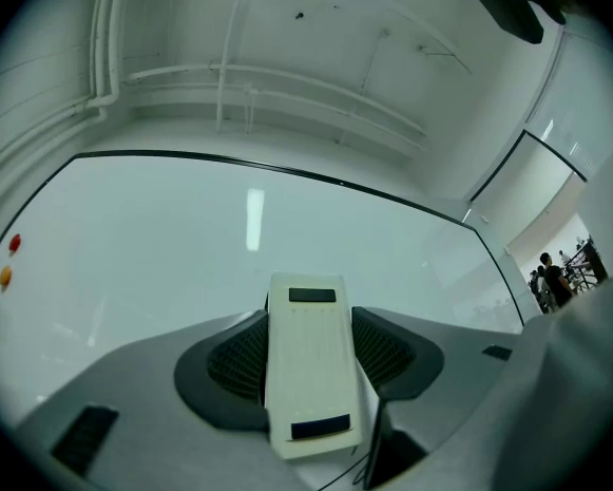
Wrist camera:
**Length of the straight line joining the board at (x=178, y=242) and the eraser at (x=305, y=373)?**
about 152 mm

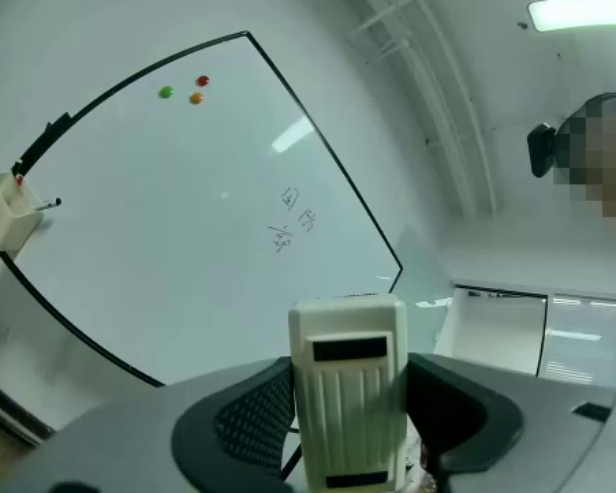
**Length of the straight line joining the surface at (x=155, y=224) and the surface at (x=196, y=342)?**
about 307 mm

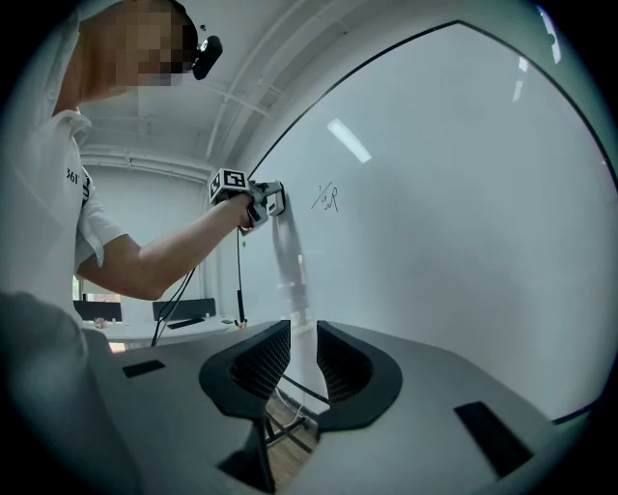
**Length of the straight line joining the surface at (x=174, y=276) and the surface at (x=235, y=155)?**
about 3035 mm

